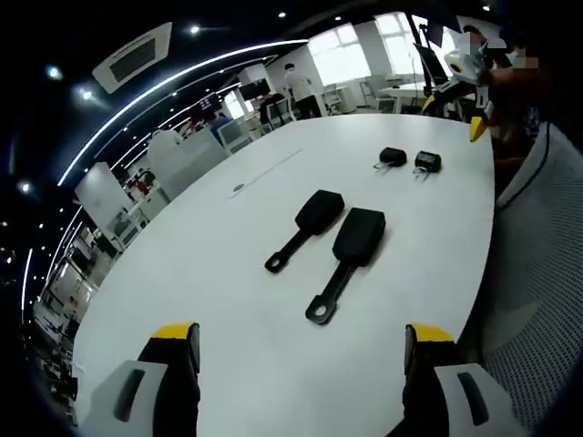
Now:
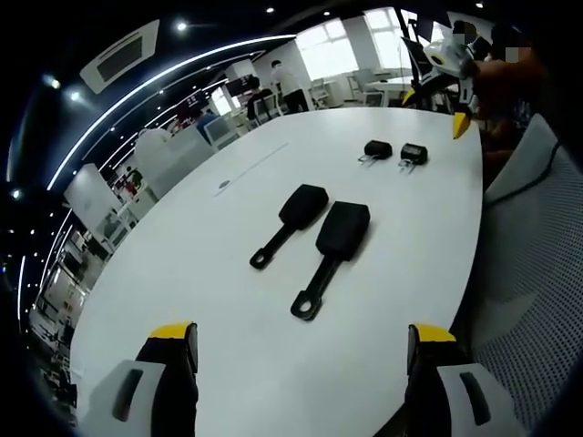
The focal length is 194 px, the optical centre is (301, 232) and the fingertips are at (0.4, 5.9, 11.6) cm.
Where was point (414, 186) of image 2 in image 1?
[429, 193]
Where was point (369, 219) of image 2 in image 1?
[384, 226]
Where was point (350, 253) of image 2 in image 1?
[365, 259]
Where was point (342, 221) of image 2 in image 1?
[359, 227]
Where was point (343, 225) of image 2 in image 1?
[359, 231]
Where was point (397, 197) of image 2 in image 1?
[412, 204]
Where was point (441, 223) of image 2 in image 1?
[454, 230]
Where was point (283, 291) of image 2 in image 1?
[298, 295]
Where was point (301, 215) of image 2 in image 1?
[318, 220]
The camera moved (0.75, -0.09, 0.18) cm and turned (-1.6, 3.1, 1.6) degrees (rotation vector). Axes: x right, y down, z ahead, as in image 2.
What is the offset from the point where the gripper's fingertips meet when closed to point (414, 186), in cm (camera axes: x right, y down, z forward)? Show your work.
Match in image 1: (429, 193)
Lens distortion: too large to triangulate
Depth by eye ≈ 26.4 cm
Right of the camera ≈ 18.1 cm
Down from the camera ≈ -7.4 cm
Offset = (right, down, depth) - fingertips = (18.1, -7.4, 26.4) - (0.4, 5.9, 11.6) = (17.7, -13.3, 14.8) cm
If I closed now, would that point be between the fingertips? no
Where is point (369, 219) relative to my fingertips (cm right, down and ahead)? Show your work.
Match in image 1: (384, 226)
Lens distortion: small
With the camera's turn undone = (384, 226) rotated by (1.6, -3.1, -1.6) degrees = (372, 219)
Disparity in x = 372 - 369 = 3 px, too small to triangulate
Depth by eye ≈ 23.8 cm
Right of the camera ≈ 8.8 cm
Down from the camera ≈ -1.7 cm
Offset = (right, down, depth) - fingertips = (8.8, -1.7, 23.8) - (0.4, 5.9, 11.6) = (8.4, -7.6, 12.2) cm
If I closed now, would that point be between the fingertips? no
